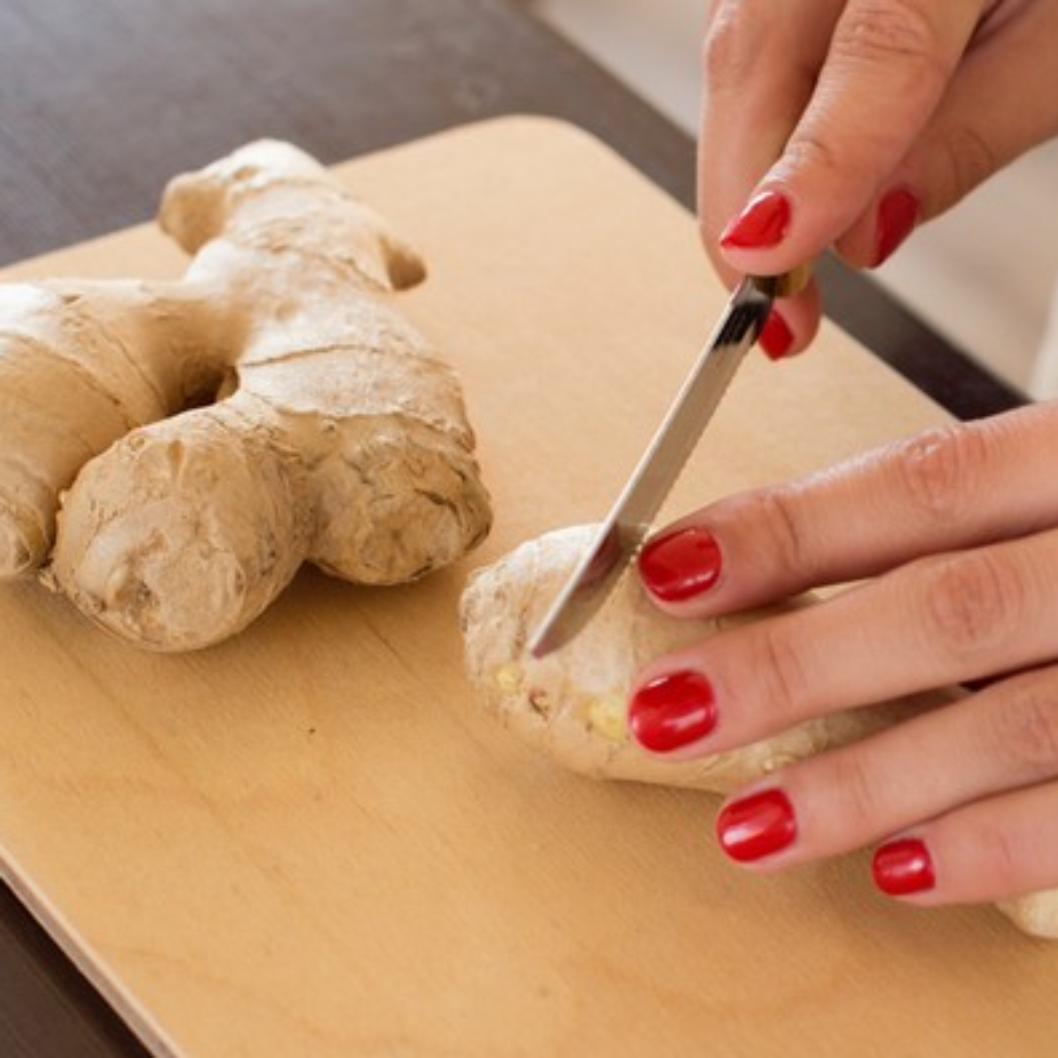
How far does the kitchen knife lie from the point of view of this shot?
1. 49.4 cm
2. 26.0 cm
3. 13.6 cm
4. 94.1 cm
1
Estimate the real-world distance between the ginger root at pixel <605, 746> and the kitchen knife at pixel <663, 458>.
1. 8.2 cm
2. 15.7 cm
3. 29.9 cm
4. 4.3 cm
4
